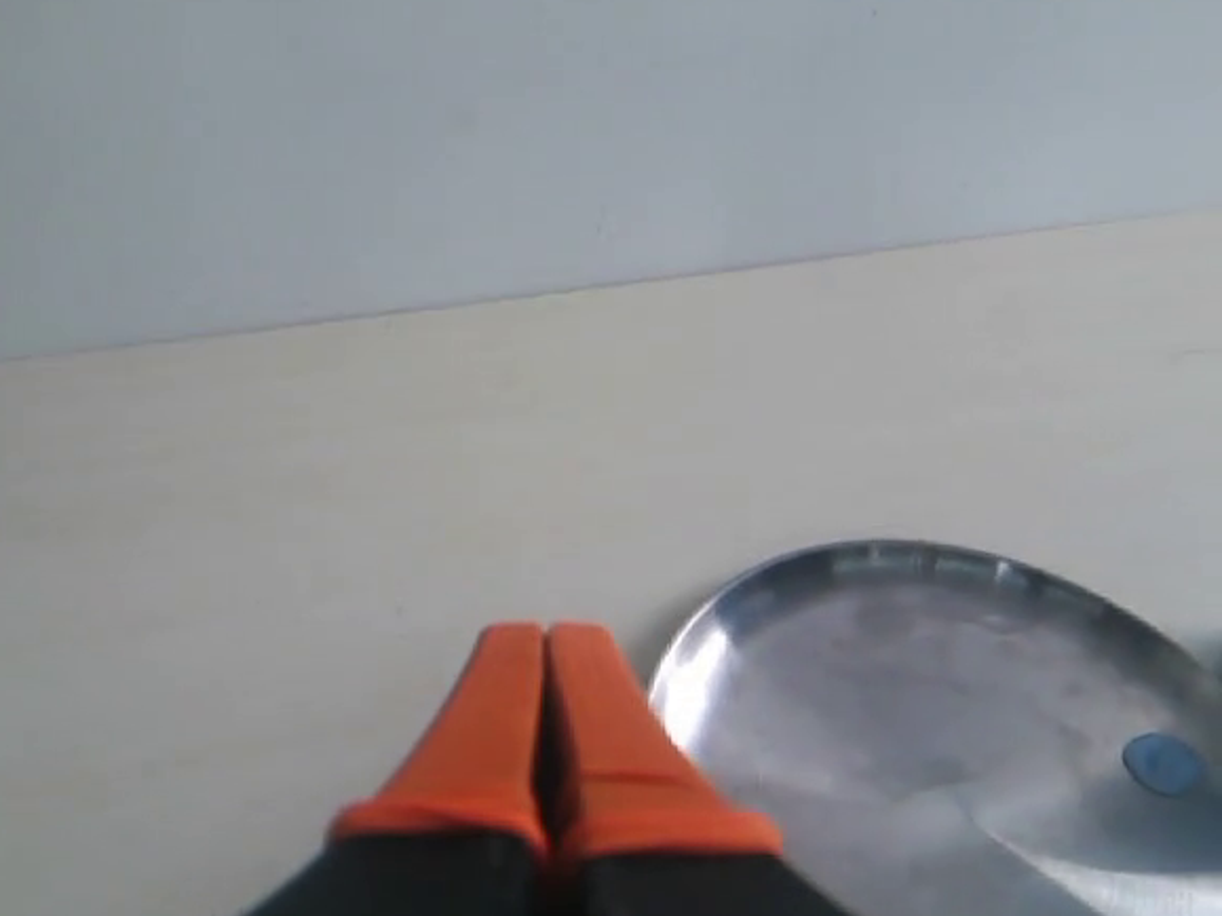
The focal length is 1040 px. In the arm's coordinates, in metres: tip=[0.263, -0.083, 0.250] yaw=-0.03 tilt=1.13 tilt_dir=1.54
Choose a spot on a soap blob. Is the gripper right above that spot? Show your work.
Soap blob: pixel (1159, 760)
Going straight down, the gripper lands: below the picture
Gap right in the picture ≈ 0.248 m
Gap up in the picture ≈ 0.138 m
Picture right, in the arm's axes = (cos(yaw), sin(yaw)) = (cos(-0.03), sin(-0.03)) = (1.000, -0.030)
Picture up, in the arm's axes = (-sin(yaw), cos(yaw)) = (0.030, 1.000)
Move = gap right × picture right + gap up × picture up = 0.248 × (1.000, -0.030) + 0.138 × (0.030, 1.000) = (0.252, 0.131) m
New position = tip + move = (0.263, -0.083) + (0.252, 0.131) = (0.515, 0.048) m
Length of the move = √(0.252² + 0.131²) = 0.284 m
Lined up (within 0.02 m)? 0.284 ≥ 0.02, so no
